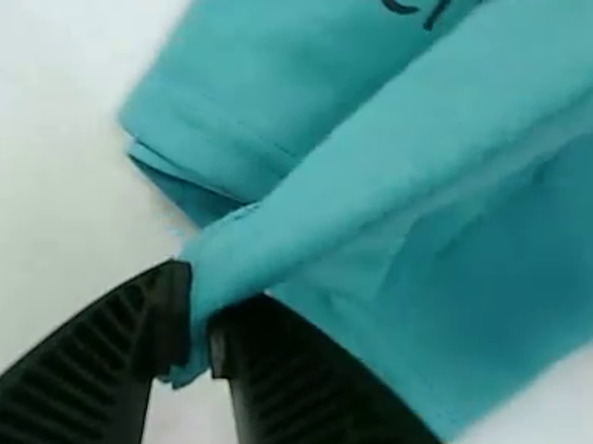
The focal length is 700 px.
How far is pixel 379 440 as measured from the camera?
0.091 m

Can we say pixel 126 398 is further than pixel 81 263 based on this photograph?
No

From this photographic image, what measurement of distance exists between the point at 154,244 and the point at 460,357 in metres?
0.094

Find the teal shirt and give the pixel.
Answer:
(436, 124)

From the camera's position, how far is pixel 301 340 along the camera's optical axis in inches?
4.41

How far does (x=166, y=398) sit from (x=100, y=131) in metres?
0.085

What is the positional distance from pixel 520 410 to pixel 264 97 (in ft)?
0.326

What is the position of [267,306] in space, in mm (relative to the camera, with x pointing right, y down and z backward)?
(-5, 15, -123)

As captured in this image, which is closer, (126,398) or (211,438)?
(126,398)

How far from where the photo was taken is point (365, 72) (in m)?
0.172

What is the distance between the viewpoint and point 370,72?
0.171m

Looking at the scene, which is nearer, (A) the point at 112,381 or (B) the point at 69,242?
(A) the point at 112,381

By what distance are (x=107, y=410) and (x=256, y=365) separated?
0.078ft

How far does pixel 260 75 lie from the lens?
0.178 metres

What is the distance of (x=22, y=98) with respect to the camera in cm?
22.3

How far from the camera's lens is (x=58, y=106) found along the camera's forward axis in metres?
0.219

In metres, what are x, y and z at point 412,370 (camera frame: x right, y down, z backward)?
(0.028, 0.036, -0.175)

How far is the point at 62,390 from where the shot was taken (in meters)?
0.095
